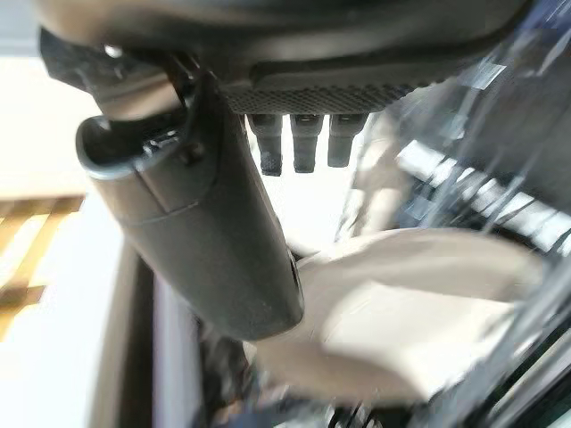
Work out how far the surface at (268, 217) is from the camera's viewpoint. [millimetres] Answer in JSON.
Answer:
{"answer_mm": 70}
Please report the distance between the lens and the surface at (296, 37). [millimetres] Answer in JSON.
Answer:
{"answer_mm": 45}
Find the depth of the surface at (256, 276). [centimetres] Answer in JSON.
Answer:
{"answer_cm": 7.3}
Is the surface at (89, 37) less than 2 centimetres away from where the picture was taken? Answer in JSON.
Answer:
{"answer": false}
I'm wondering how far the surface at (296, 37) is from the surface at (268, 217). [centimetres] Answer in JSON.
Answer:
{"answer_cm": 3.9}
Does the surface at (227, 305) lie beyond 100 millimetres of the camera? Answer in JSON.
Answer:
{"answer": false}
